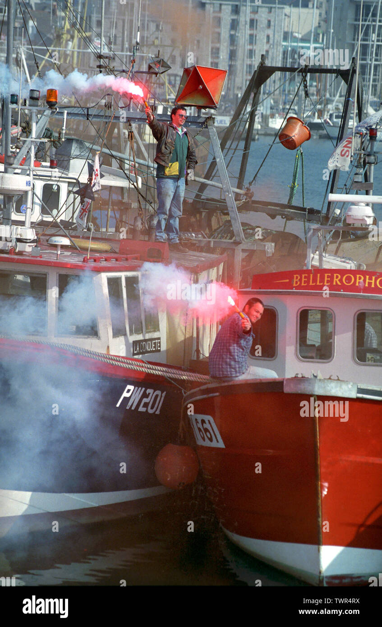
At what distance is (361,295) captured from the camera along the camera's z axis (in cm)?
865

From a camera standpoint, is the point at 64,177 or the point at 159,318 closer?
the point at 159,318

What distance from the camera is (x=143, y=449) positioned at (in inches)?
362

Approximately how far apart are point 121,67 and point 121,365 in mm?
52982

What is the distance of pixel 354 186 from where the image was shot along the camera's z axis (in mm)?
12797

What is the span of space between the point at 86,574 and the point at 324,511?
2841 millimetres

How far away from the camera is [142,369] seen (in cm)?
870

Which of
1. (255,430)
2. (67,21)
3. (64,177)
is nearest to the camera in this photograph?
(255,430)

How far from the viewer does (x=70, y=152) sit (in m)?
18.0

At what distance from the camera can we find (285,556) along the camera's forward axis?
26.5 ft

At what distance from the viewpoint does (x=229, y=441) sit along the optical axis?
324 inches

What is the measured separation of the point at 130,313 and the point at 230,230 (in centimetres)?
730

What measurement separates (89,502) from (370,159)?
837cm

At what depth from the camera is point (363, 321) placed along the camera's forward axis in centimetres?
878

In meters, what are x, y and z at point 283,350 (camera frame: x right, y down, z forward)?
(1.20, 0.48, 8.95)

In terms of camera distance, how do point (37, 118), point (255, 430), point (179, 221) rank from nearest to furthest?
point (255, 430) < point (37, 118) < point (179, 221)

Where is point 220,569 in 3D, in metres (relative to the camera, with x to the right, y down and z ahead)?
(0.35, 3.07, 8.29)

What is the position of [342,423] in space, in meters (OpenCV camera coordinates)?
(1.65, 1.20, 7.50)

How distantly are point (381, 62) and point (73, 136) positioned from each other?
1253 inches

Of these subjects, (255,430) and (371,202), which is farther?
(371,202)

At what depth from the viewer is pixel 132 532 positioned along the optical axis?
903cm

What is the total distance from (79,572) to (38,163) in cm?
967

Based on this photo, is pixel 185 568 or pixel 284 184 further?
pixel 284 184
